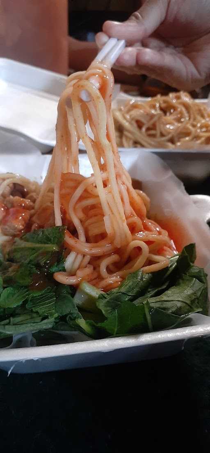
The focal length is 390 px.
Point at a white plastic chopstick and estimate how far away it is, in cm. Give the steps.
Position in the image: (106, 59)
Opposite edges: (82, 100), (119, 39)
Apparent span = √((119 - 82)² + (100 - 39)²) = 71 px
Real span ≈ 7.0 cm
Depth = focal length · real span / apparent span = 390 · 7.0 / 71 = 38.5 cm
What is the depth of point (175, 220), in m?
0.415
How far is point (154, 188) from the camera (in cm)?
46.5
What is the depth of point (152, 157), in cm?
49.0
